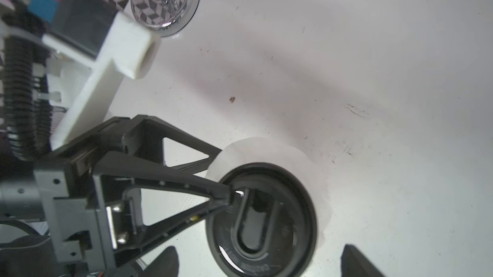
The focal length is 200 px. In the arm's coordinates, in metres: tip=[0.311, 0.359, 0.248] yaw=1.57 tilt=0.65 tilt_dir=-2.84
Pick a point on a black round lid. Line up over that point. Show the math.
Black round lid: pixel (261, 225)
Going straight down, the gripper lands at: (259, 224)
Error right in the image: about 0.001 m
Error up in the image: about -0.001 m
Image right, in the arm's axes = (cos(yaw), sin(yaw)) = (cos(1.57), sin(1.57)) = (0.001, 1.000)
Image up, in the arm's axes = (-sin(yaw), cos(yaw)) = (-1.000, 0.001)
Move = error right * image right + error up * image up = 0.001 * (0.001, 1.000) + (-0.001) * (-1.000, 0.001) = (0.001, 0.001) m
New position = tip + move = (0.311, 0.359) + (0.001, 0.001) = (0.312, 0.360) m
Distance to move = sqrt(0.001^2 + 0.001^2) = 0.001 m
Lined up to begin with (within 0.02 m)? 0.001 < 0.02, so yes
